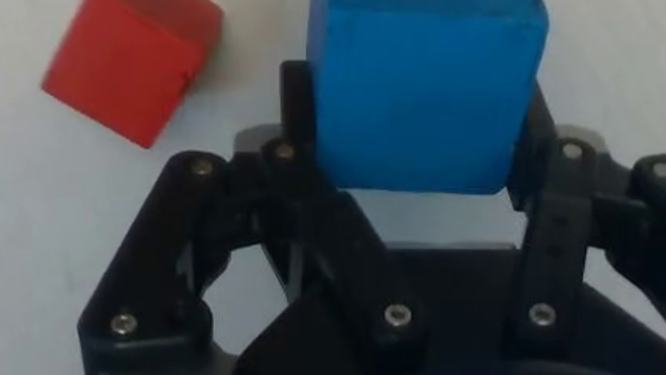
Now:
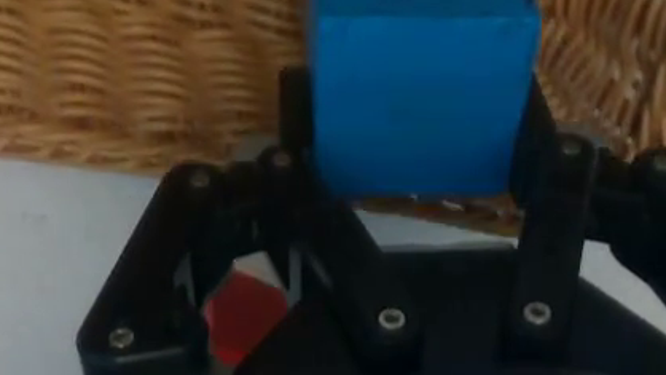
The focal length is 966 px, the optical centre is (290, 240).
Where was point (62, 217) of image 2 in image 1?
out of view
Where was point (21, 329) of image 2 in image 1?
out of view
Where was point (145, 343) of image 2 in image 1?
moved
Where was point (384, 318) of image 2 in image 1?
moved
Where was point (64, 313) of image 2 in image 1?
out of view
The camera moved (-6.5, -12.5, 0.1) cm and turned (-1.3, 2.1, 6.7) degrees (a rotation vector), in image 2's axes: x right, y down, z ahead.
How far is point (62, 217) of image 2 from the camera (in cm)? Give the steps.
Match in image 1: out of view, so can't triangulate
Depth by eye: about 36.7 cm
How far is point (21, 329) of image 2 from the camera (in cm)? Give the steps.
Match in image 1: out of view, so can't triangulate
Depth by eye: about 39.7 cm
